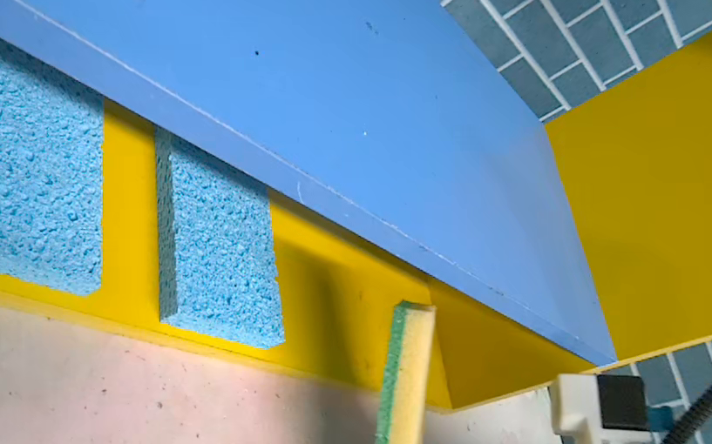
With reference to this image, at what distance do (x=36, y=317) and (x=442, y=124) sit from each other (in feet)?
0.723

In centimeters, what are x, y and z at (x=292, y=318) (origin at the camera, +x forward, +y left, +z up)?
(37.3, 4.3, -6.1)

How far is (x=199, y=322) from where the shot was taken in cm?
29.1

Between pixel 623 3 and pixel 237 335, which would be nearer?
pixel 237 335

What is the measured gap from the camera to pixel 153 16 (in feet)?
0.544

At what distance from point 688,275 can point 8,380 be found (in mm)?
428

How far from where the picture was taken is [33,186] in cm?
24.4

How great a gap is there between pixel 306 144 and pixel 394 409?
0.142 meters

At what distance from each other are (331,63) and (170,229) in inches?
4.77

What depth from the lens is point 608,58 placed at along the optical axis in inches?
28.80

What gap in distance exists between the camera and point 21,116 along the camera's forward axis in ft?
0.832

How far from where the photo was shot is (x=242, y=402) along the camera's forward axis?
0.324 m

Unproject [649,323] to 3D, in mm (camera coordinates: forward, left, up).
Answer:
(438, -206, -72)

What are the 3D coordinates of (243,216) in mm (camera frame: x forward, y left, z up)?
(346, 69, 1)

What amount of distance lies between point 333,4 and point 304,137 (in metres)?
0.088

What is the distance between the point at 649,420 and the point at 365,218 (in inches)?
8.35

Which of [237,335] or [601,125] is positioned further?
[601,125]

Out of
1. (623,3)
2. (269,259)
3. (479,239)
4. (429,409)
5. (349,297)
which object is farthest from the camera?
(623,3)

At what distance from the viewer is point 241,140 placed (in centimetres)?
17.9

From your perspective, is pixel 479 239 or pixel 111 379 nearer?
pixel 111 379

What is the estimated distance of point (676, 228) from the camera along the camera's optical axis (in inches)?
17.67

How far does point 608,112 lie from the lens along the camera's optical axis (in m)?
0.509

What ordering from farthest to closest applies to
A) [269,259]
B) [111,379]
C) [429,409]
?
[429,409] → [269,259] → [111,379]
